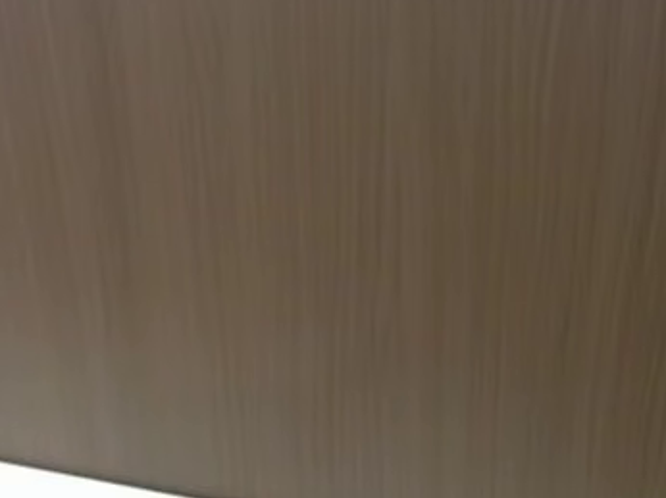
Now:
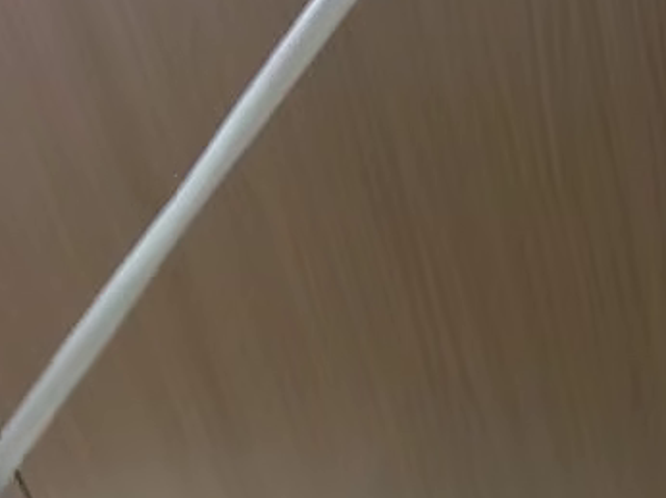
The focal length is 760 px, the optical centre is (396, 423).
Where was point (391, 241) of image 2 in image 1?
[356, 132]
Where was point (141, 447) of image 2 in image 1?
[20, 301]
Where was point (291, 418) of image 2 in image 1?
[200, 301]
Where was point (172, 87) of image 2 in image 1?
out of view
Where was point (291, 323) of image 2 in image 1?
[226, 197]
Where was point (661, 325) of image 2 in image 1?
[603, 279]
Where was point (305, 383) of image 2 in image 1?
[224, 266]
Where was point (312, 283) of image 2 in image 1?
[260, 158]
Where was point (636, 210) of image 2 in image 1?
[609, 157]
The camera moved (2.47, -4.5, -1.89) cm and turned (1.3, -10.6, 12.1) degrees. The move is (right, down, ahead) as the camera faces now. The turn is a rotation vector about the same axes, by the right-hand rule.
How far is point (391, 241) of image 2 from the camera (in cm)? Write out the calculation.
Same point in image 1: (356, 132)
Lens distortion: small
With the camera's turn undone = (356, 132) rotated by (-1.3, 10.6, -12.1) degrees = (438, 151)
Parallax in y = 151 − 241 = -90 px
Pixels from centre = 151 − 423 = -272 px
Depth = (focal length × move down − pixels from centre × move ahead) / parallax = (760 × (-4.5) − (-272) × (-1.89)) / (-90) = (-3420 − 514.08) / (-90) = -3934.08 / (-90) = 43.7 cm
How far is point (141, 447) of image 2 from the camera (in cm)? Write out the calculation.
Same point in image 1: (20, 301)
Lens distortion: small
With the camera's turn undone = (20, 301) rotated by (-1.3, 10.6, -12.1) degrees = (168, 388)
Parallax in y = 388 − 447 = -59 px
Pixels from centre = 388 − 423 = -35 px
Depth = (focal length × move down − pixels from centre × move ahead) / parallax = (760 × (-4.5) − (-35) × (-1.89)) / (-59) = (-3420 − 66.15) / (-59) = -3486.15 / (-59) = 59.1 cm
